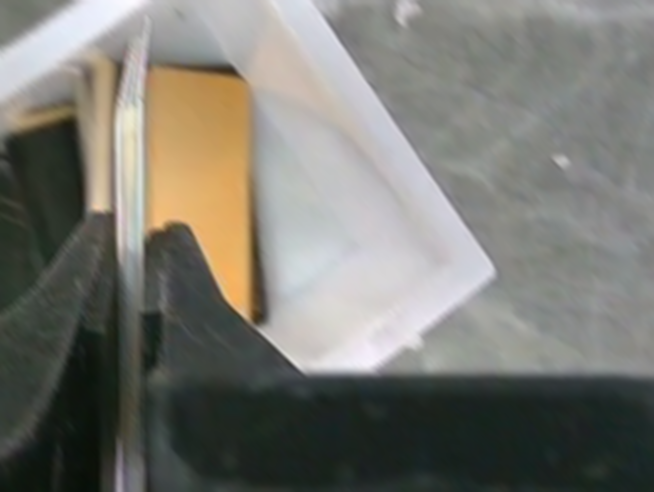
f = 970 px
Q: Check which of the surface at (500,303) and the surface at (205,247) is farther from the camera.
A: The surface at (500,303)
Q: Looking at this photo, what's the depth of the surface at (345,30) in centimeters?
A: 33.1 centimetres
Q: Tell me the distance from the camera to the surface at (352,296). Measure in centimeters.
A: 29.6 centimetres
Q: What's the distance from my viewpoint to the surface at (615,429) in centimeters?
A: 3.6 centimetres
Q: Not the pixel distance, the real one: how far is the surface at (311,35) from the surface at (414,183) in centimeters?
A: 4.7 centimetres
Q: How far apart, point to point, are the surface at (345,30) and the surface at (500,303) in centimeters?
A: 10.8 centimetres
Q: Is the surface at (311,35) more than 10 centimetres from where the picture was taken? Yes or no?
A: Yes
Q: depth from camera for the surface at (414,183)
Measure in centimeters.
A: 25.8 centimetres
